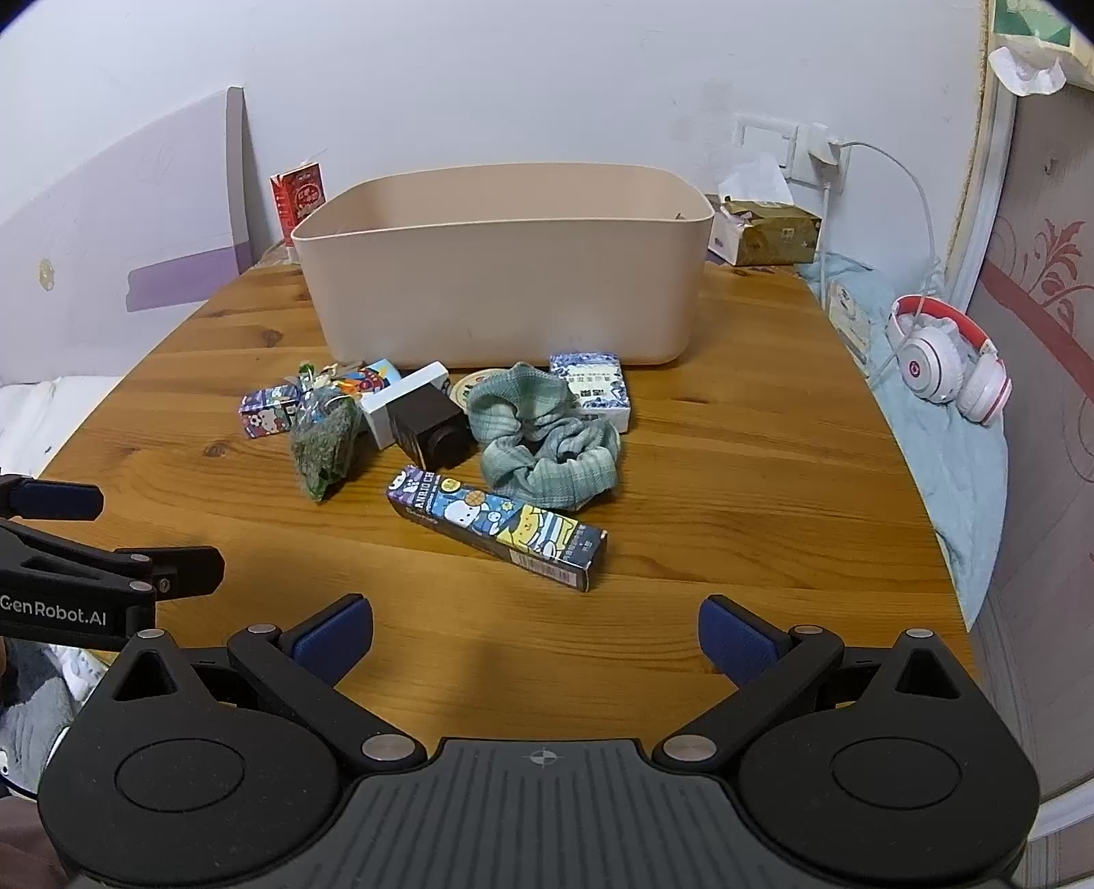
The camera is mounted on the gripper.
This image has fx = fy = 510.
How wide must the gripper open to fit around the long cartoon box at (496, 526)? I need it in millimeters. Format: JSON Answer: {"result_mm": 26}
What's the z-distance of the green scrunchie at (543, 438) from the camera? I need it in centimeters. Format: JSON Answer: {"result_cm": 29.1}
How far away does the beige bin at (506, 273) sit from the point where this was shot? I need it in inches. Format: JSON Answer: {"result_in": 11.6}
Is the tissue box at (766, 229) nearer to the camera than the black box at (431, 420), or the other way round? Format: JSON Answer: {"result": "black box"}
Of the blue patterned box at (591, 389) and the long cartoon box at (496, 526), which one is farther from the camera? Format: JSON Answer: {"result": "blue patterned box"}
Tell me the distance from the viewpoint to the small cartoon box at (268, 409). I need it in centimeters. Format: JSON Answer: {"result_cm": 31.1}
